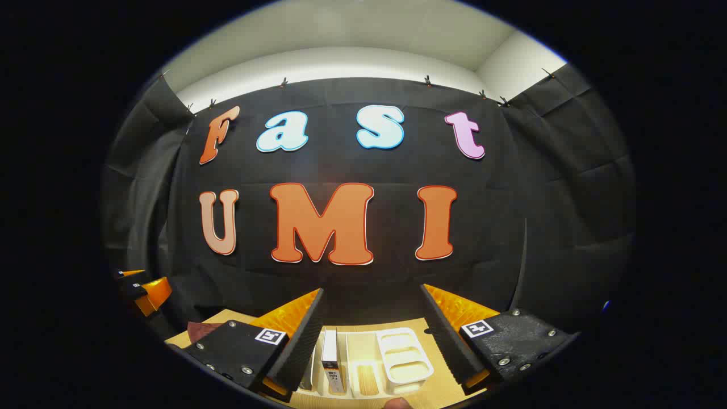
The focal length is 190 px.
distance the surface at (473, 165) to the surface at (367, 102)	546 millimetres
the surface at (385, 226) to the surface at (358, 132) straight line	398 millimetres
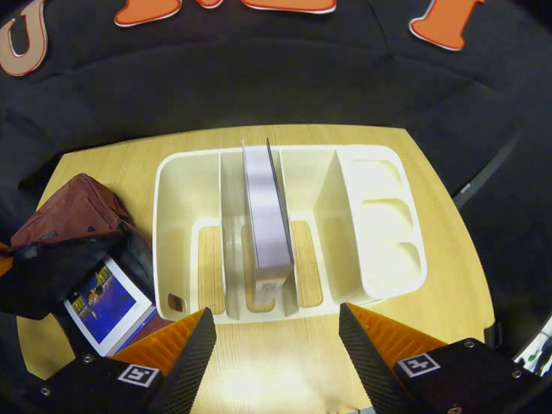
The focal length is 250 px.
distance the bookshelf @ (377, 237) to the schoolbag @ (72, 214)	511 millimetres
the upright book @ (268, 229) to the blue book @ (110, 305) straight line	305 millimetres
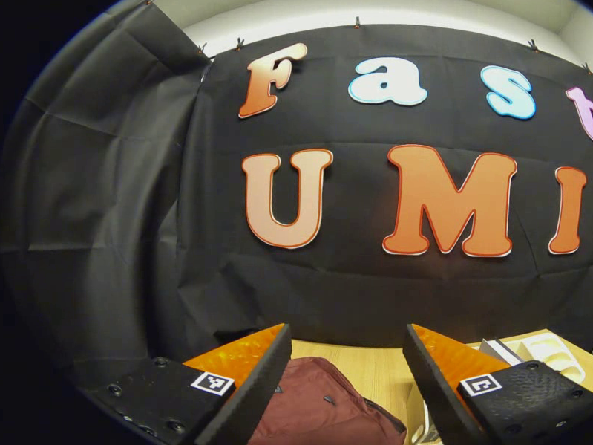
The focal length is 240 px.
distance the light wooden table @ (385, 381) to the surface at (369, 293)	290 millimetres
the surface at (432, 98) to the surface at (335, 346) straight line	873 millimetres
